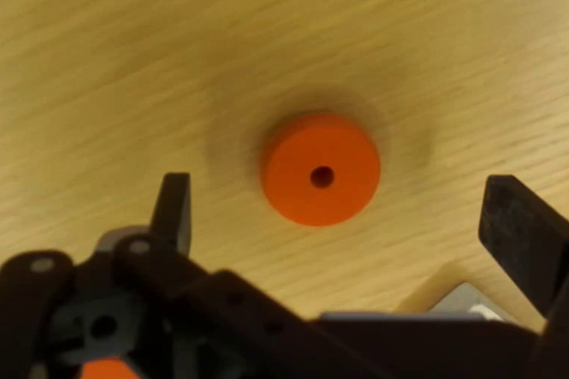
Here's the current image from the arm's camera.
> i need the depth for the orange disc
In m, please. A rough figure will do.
Around 0.17 m.
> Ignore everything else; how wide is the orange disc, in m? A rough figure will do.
Around 0.04 m.
